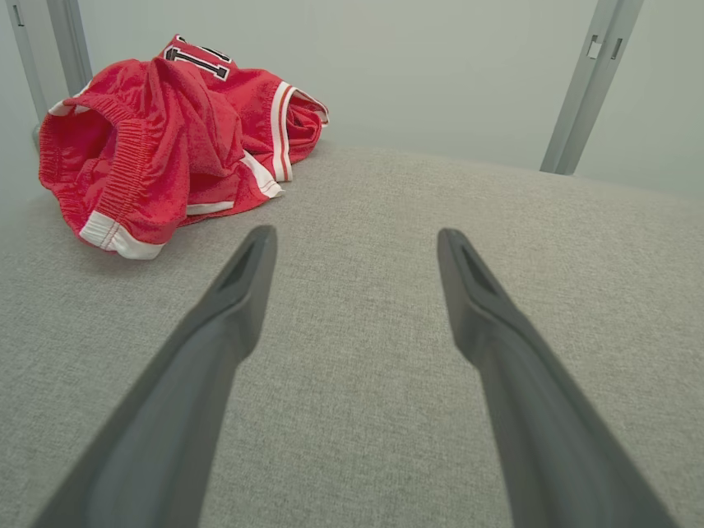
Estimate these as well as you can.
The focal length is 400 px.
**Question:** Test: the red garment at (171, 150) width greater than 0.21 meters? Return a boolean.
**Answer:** False

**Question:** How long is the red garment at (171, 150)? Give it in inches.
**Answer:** 9.2

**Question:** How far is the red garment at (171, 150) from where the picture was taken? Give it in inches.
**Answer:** 10.5

